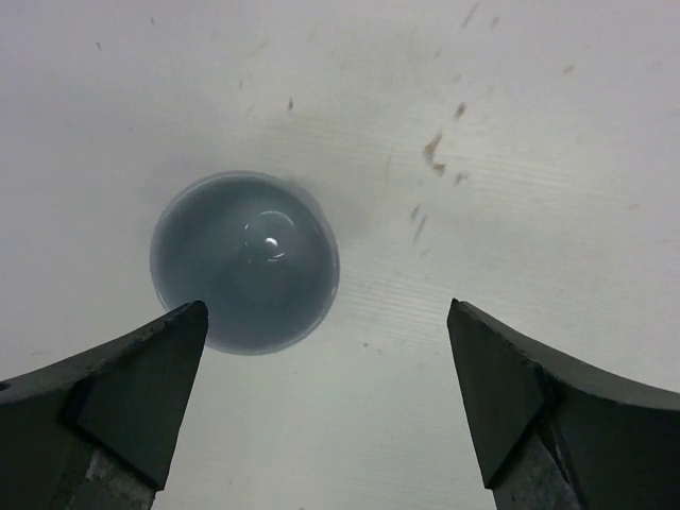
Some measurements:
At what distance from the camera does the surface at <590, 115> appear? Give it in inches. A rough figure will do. 10 inches
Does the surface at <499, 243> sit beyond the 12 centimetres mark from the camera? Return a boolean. True
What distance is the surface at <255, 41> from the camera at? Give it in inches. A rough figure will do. 10 inches
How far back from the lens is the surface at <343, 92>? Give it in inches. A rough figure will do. 10 inches
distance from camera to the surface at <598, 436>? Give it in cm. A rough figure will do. 7 centimetres
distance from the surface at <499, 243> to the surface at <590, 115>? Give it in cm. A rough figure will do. 10 centimetres
